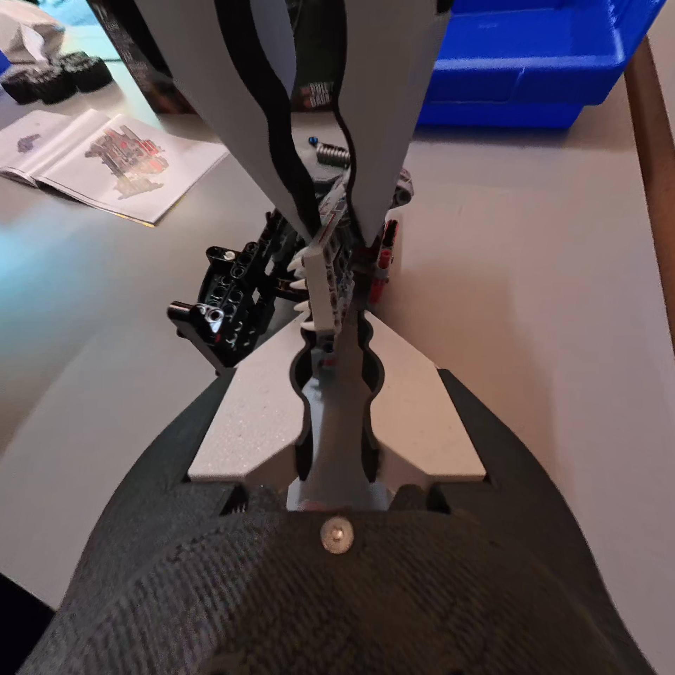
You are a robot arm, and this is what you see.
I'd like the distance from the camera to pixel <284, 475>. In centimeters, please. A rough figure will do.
7 cm
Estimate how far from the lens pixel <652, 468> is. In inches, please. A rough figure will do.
5 in
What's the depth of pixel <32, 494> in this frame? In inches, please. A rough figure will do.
6 in
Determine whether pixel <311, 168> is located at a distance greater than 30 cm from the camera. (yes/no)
no
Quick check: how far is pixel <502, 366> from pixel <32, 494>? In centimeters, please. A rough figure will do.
28 cm
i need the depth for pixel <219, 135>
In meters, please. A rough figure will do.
0.08 m
